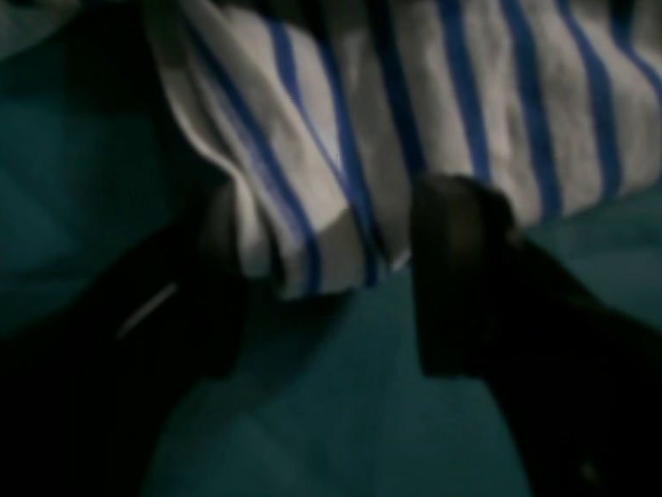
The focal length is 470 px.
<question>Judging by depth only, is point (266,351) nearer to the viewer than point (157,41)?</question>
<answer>No</answer>
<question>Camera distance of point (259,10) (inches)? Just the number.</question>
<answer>4.4</answer>
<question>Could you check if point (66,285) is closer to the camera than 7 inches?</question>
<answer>Yes</answer>
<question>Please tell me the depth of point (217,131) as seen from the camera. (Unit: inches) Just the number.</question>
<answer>4.4</answer>
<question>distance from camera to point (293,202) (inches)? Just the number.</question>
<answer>4.4</answer>
